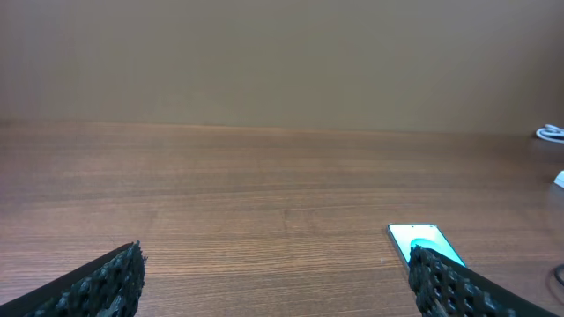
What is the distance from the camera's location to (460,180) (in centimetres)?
50.6

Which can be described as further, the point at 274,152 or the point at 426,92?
the point at 426,92

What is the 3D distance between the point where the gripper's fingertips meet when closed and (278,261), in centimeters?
23.2

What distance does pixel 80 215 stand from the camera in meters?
0.344

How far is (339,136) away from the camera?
62.2 centimetres

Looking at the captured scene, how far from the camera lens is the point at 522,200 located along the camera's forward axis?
0.469 metres

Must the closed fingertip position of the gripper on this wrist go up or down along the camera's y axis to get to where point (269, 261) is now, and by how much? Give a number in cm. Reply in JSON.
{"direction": "down", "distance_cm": 7.7}

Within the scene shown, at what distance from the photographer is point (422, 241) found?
348 millimetres

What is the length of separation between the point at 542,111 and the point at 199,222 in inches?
34.69

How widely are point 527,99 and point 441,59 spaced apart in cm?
28.5

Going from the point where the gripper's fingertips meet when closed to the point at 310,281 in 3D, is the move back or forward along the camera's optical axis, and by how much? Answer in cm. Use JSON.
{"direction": "forward", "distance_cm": 19.9}

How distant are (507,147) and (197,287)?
73.6cm

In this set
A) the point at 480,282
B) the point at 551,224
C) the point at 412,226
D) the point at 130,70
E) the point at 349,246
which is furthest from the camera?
the point at 130,70

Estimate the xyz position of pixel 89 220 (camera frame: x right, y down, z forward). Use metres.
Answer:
(-0.231, 0.073, 0.338)

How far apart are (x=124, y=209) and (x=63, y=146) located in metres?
0.224

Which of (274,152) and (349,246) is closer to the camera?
(349,246)

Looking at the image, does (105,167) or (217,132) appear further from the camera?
(217,132)

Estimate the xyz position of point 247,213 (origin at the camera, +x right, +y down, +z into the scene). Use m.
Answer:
(-0.047, 0.071, 0.377)

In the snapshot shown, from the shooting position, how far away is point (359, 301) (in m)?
0.279

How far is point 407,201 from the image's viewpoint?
1.429 ft

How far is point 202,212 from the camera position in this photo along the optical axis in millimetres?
370

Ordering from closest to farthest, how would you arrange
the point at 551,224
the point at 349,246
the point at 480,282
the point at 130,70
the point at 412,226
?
the point at 480,282 < the point at 349,246 < the point at 412,226 < the point at 551,224 < the point at 130,70

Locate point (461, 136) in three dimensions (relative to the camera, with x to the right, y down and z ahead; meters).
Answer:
(0.443, -0.058, 0.702)

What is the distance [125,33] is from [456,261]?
24.01 inches

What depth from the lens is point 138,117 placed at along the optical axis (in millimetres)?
576

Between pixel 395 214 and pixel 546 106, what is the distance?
0.641 meters

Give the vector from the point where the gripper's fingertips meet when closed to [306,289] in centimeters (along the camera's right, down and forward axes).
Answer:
(2.5, 9.7, 19.1)
